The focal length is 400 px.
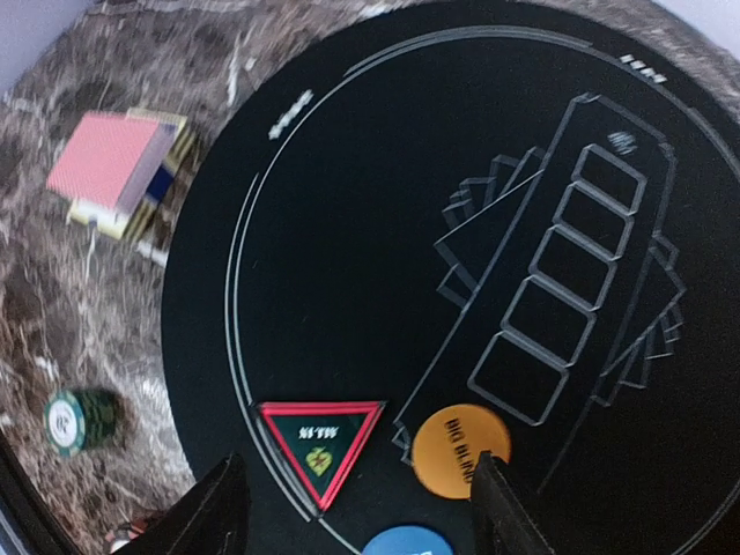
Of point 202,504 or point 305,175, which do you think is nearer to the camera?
point 202,504

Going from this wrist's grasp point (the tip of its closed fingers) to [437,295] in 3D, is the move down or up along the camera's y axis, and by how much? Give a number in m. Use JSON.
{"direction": "up", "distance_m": 0.043}

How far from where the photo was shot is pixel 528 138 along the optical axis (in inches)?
8.96

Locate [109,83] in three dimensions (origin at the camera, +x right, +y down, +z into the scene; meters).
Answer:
(-0.238, -0.185, 0.294)

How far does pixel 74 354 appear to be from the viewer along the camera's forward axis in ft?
0.724

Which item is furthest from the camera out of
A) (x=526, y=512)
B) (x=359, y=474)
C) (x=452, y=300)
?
(x=452, y=300)

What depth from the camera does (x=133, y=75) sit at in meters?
0.291

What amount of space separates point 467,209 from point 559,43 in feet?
0.593

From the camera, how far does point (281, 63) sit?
0.884ft

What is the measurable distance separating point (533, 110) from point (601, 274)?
0.118m

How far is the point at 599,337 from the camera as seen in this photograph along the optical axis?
19.0 cm

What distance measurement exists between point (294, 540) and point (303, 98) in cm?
27.3

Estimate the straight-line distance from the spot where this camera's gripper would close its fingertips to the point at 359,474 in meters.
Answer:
0.102

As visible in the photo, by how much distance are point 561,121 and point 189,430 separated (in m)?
0.302

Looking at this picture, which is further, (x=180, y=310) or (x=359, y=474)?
(x=180, y=310)

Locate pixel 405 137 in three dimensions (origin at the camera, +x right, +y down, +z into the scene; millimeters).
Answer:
(29, -88, 235)

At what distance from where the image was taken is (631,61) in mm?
241

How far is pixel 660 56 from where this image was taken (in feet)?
0.795

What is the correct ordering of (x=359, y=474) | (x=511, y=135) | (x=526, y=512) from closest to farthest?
1. (x=526, y=512)
2. (x=359, y=474)
3. (x=511, y=135)

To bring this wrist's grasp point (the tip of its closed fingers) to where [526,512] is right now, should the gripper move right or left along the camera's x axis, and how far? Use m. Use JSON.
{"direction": "right", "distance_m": 0.032}

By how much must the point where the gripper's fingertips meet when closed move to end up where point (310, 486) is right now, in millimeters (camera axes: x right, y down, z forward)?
(-26, 55, 91)

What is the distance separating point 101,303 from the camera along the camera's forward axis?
229 millimetres

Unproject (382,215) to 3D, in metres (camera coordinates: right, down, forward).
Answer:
(0.013, -0.035, 0.222)

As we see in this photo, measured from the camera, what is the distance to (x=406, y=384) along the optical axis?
0.640 ft

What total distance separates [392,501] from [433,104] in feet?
0.779

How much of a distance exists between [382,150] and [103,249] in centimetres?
20.4

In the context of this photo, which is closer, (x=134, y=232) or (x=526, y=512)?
(x=526, y=512)
